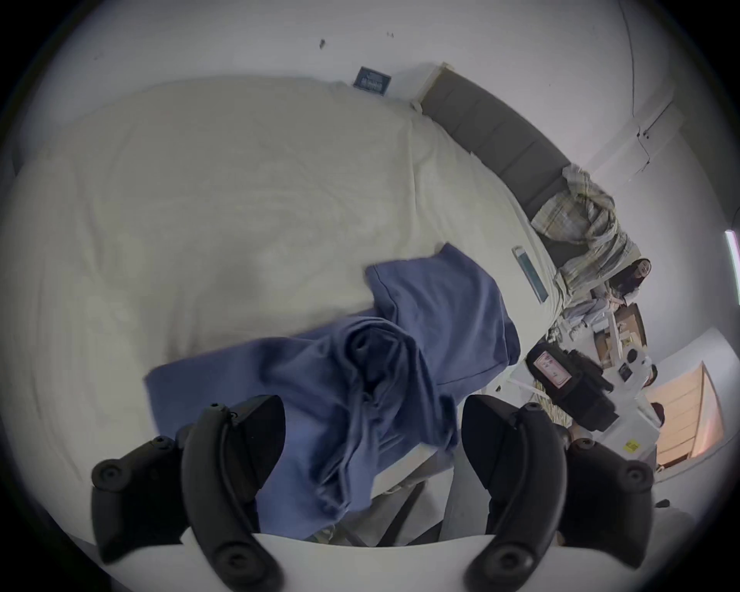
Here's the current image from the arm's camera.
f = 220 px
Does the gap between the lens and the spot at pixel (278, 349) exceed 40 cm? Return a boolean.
false
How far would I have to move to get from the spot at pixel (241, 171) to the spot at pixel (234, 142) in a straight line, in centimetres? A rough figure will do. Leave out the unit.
9
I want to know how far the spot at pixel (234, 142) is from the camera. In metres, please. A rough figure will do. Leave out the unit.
0.25
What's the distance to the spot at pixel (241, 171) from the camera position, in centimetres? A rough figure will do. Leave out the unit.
24
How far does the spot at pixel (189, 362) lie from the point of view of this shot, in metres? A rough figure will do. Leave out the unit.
0.13
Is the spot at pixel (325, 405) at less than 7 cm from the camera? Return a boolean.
false
